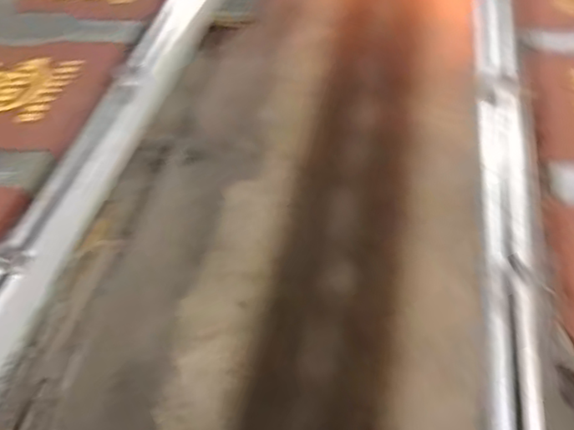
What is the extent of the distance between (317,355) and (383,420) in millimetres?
240

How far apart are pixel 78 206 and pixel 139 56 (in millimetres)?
389

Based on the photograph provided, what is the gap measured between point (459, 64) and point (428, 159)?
0.449 meters

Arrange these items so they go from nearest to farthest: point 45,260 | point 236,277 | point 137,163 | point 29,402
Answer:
point 45,260 < point 29,402 < point 236,277 < point 137,163

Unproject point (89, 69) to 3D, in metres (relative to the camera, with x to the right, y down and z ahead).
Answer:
(-0.385, -0.285, 1.345)

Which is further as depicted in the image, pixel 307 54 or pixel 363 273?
pixel 307 54

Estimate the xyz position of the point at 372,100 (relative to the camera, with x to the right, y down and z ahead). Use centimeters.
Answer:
(32.3, -42.9, 246.7)

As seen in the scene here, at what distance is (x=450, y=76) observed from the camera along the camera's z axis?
7.766 ft

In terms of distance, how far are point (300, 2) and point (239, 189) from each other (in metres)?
1.100

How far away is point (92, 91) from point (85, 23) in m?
0.320

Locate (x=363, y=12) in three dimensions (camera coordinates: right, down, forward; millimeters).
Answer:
(325, -846, 2760)

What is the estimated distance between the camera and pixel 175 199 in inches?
81.69

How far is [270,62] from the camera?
2656mm

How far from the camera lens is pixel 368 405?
5.383 feet

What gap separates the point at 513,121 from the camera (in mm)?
1147

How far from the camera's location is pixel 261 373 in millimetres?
1677

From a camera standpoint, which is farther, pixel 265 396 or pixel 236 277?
pixel 236 277

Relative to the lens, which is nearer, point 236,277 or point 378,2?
point 236,277

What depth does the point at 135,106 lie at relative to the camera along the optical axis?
1.239 m

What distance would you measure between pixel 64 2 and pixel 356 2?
4.976ft

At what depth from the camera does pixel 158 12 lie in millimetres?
1464

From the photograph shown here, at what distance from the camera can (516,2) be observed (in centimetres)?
145.5

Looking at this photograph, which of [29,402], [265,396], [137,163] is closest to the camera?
[29,402]
